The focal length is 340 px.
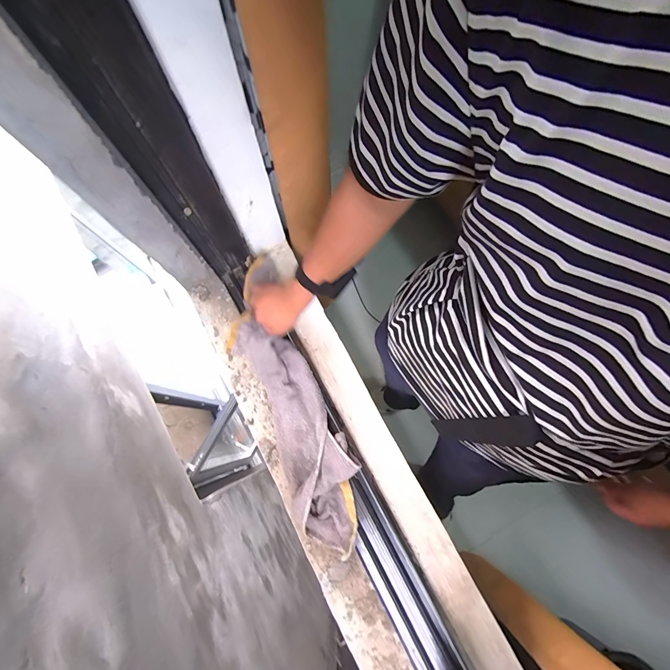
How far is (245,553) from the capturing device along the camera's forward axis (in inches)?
60.83

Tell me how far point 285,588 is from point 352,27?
94.33 inches

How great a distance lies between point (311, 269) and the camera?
512 mm

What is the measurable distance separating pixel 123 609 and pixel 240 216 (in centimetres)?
96.6

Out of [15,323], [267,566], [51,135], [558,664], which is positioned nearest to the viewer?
[51,135]

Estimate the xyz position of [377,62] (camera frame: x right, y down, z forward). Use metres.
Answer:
(0.034, -0.214, 0.266)

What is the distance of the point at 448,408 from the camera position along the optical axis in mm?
443

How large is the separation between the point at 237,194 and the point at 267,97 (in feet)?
0.50

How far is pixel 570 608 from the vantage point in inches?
49.03

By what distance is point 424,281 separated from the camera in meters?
0.45

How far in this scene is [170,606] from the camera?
0.96 meters

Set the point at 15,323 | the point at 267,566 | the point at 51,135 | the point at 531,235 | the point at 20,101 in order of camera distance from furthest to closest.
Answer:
the point at 267,566, the point at 15,323, the point at 51,135, the point at 20,101, the point at 531,235

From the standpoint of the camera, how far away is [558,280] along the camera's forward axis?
216 mm

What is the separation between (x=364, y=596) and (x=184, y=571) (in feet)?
2.57

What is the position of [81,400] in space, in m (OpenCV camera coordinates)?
(-0.820, 0.212, 1.094)

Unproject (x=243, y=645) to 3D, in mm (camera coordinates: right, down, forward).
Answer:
(-338, 1145, 1246)

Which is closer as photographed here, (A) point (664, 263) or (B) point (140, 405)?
(A) point (664, 263)

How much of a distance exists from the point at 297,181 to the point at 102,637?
3.533 ft

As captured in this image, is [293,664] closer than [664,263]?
No

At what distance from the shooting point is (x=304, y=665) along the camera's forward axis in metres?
1.50

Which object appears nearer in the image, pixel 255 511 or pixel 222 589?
pixel 222 589

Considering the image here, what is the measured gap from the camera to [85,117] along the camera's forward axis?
1.235 ft

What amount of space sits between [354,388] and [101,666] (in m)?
0.79
